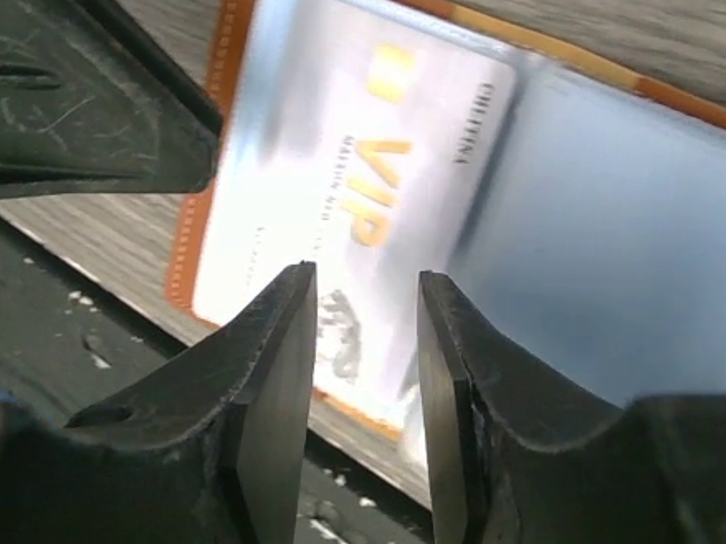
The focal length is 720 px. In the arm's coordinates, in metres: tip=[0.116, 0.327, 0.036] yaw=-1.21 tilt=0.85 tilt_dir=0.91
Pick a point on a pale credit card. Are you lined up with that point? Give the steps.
Pale credit card: at (348, 179)
Spot straight below the gripper: (393, 271)
Offset right in the image ≈ -0.012 m
Offset up in the image ≈ 0.019 m
Image right, in the arm's axes = (cos(yaw), sin(yaw)) = (cos(-1.21), sin(-1.21)) = (0.353, -0.936)
Image up, in the arm's axes = (-sin(yaw), cos(yaw)) = (0.936, 0.353)
Move = offset right * image right + offset up * image up = -0.012 * (0.353, -0.936) + 0.019 * (0.936, 0.353) = (0.014, 0.018) m
Goal = tip + move = (0.116, 0.327) + (0.014, 0.018) = (0.130, 0.345) m
Distance to move = sqrt(0.014^2 + 0.018^2) = 0.023 m
Lined up (within 0.02 m)? 0.023 >= 0.02, so no
